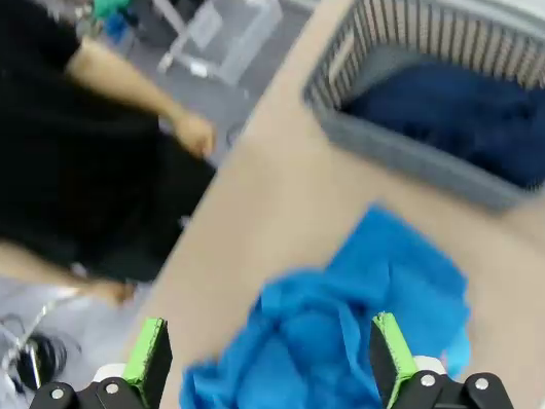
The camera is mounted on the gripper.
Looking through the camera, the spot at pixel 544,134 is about 12.1 in away.
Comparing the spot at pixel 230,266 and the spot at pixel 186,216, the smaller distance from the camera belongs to the spot at pixel 230,266.
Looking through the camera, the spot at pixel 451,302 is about 14.7 in away.
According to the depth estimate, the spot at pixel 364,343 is 14.5 in from the camera.
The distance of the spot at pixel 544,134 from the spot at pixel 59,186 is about 24.5 in.
